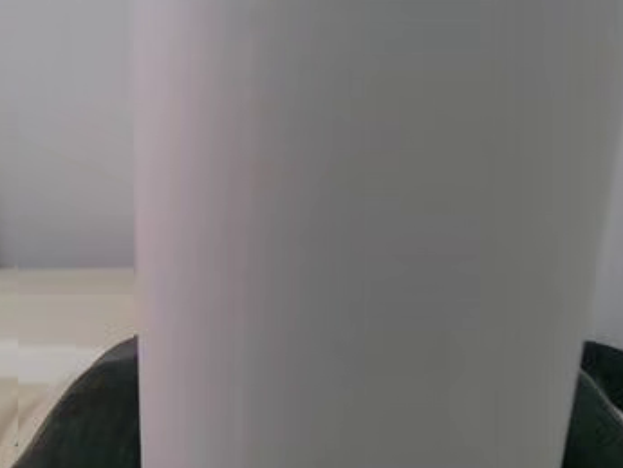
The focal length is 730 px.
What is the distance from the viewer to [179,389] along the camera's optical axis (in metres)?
0.06

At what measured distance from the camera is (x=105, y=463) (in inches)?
2.31

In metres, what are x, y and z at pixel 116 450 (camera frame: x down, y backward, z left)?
(0.019, -0.060, 0.017)

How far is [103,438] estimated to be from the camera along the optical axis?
0.201 ft

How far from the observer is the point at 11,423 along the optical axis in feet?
1.16

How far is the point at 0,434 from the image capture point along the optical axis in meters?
0.35

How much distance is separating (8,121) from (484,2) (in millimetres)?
585

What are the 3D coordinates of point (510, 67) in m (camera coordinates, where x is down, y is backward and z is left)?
(-0.012, -0.056, -0.014)

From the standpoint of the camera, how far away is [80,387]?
0.07 meters

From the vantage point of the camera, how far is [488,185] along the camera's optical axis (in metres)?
0.06

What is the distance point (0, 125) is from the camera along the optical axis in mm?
577

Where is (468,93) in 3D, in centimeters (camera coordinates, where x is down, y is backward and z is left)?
(-1.0, -5.5, -1.1)

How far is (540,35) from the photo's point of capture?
5.6cm
